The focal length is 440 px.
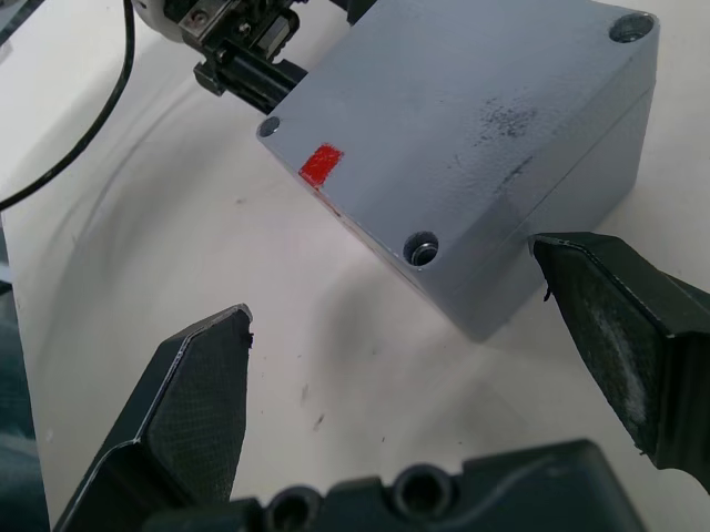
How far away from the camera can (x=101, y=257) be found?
0.240m

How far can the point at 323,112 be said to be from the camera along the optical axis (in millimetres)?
120

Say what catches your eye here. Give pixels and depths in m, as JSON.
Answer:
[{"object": "lid", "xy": [477, 123], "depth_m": 0.096}]

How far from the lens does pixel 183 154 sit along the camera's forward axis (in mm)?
248

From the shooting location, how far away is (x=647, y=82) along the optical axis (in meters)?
0.097

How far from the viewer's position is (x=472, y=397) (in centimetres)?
12.2

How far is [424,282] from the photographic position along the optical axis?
0.089 m

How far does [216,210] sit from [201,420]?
15.2 cm

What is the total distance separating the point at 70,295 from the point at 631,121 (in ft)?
0.879

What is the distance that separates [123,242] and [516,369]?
0.211 meters

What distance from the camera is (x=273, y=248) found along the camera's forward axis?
7.16 inches

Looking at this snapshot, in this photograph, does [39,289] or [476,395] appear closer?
[476,395]

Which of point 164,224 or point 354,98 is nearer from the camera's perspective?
point 354,98

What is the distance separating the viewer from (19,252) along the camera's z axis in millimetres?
280

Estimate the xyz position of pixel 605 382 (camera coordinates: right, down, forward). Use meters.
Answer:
(0.046, 0.022, 0.080)

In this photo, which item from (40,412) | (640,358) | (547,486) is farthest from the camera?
(40,412)

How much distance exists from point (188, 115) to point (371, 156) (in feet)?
0.657

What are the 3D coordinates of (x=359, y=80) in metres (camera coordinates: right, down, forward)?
(0.001, -0.050, 0.118)
